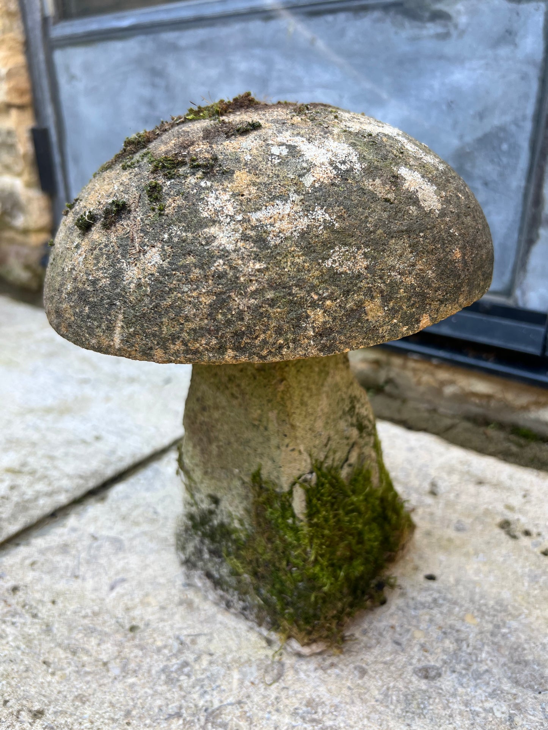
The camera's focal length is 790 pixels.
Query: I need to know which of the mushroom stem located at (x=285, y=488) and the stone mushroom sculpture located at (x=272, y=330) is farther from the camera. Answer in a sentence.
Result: My answer is the mushroom stem.
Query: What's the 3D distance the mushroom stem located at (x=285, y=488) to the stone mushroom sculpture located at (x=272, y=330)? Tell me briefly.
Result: About 220 mm.
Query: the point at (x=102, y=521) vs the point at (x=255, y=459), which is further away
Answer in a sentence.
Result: The more distant is the point at (x=102, y=521).
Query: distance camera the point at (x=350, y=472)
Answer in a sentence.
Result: Its depth is about 760 mm.
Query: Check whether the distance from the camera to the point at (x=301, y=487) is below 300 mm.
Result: No.
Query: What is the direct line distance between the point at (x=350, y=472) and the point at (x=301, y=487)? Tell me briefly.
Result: Approximately 67 mm.
